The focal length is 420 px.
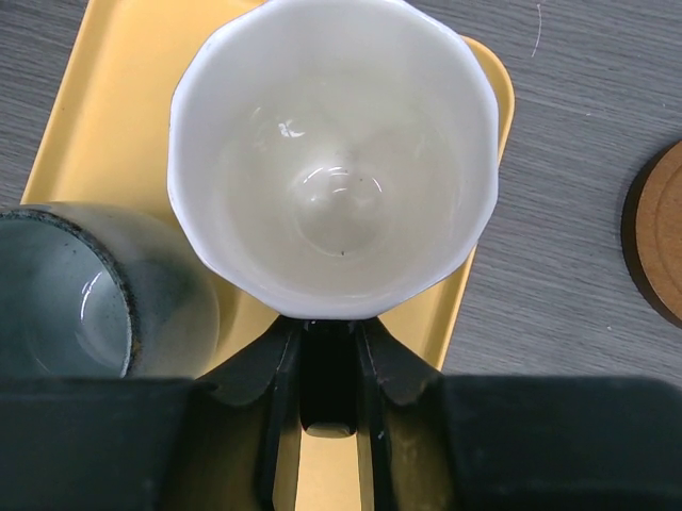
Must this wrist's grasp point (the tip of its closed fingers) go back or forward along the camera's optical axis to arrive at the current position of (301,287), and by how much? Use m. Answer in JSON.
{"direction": "back", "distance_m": 0.042}

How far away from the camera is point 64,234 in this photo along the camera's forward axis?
0.590ft

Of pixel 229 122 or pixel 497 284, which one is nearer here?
pixel 229 122

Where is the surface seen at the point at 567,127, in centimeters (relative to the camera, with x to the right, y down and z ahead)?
(12.1, -6.9, 21.6)

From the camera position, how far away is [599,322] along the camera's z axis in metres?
0.21

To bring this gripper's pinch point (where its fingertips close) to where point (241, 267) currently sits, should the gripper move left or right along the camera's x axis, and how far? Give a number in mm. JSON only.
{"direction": "left", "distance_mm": 21}

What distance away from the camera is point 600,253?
0.21m

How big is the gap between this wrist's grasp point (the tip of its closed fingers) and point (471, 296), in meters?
0.10

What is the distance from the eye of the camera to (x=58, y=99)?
0.21 metres

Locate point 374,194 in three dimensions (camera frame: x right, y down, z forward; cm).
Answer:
(1.3, -2.1, 13.4)

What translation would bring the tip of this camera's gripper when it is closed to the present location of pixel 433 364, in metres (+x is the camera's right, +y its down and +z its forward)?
(0.050, 0.033, 0.054)

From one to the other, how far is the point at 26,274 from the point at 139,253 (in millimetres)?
73

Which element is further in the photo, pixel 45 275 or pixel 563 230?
pixel 563 230

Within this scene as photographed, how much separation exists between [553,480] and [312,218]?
0.11 m

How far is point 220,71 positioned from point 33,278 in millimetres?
139

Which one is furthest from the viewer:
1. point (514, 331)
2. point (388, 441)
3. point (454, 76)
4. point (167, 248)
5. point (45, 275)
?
point (514, 331)

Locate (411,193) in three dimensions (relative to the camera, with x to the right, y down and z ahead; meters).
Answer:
(0.023, -0.020, 0.123)

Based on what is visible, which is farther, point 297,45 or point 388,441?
point 297,45

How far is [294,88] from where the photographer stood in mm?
114

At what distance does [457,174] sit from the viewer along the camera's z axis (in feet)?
0.35

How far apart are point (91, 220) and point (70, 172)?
10.6cm

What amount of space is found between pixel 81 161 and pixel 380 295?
0.20m

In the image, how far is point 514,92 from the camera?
217mm

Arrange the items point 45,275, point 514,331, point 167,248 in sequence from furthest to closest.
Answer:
1. point 514,331
2. point 45,275
3. point 167,248

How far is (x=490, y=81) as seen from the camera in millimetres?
209

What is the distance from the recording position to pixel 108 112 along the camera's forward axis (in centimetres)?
21.9

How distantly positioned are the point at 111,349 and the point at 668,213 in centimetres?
28.1
